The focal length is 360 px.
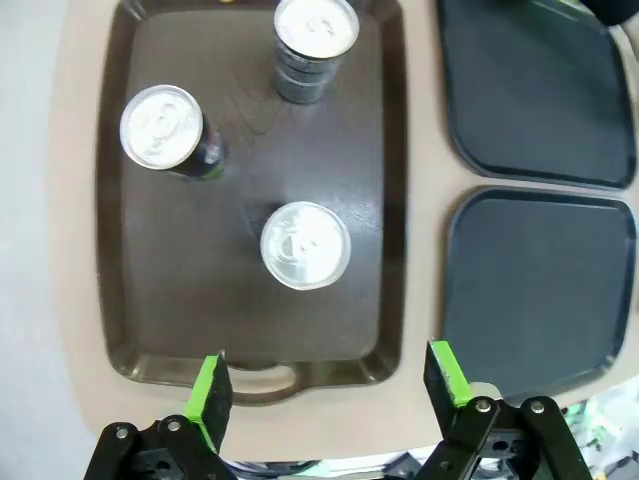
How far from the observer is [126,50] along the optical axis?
28.3cm

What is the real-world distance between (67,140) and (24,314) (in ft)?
0.663

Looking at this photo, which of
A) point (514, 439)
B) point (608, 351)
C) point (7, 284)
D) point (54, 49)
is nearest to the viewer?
point (514, 439)

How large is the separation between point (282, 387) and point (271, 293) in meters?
0.091

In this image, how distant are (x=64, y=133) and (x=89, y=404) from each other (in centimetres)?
30.0

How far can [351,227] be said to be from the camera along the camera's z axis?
1.103ft

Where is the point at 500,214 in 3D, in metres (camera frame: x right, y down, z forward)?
(0.195, -0.033, 0.357)

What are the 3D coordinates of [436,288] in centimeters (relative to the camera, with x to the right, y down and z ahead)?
(12.0, 4.5, 35.6)

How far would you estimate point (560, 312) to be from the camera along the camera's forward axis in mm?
383

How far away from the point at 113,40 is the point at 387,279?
35.7 cm

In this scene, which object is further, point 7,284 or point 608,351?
point 608,351

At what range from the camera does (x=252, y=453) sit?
1.176ft

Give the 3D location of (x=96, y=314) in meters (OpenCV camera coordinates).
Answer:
(-0.229, 0.071, 0.319)

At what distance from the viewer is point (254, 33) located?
30.4 cm

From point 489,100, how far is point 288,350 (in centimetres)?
33.6

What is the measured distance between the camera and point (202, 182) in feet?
1.036

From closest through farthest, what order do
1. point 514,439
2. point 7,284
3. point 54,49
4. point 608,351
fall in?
1. point 514,439
2. point 54,49
3. point 7,284
4. point 608,351

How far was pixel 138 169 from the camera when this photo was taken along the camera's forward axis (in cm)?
30.7

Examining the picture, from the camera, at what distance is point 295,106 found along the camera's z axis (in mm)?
317

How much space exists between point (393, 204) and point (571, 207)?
0.798ft

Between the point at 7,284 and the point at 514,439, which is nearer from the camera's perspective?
the point at 514,439

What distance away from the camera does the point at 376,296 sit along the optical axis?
0.347 meters

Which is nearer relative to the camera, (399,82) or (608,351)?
(399,82)
